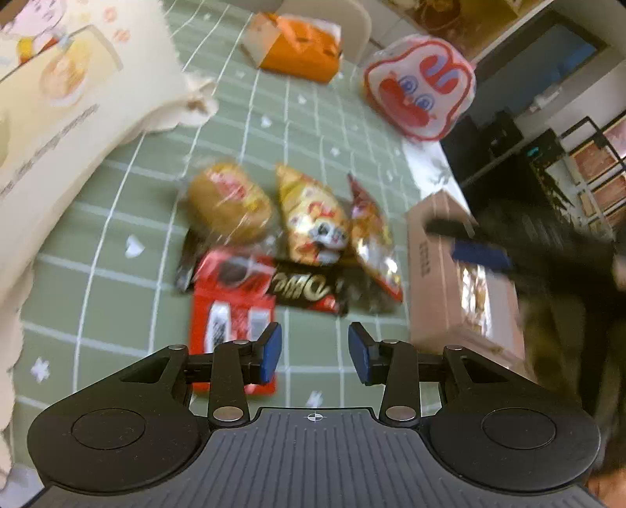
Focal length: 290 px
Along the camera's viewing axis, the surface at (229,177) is 207 mm out.
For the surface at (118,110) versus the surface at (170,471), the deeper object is the surface at (118,110).
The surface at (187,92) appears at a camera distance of 246 mm.
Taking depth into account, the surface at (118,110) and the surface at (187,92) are 103 mm apart.
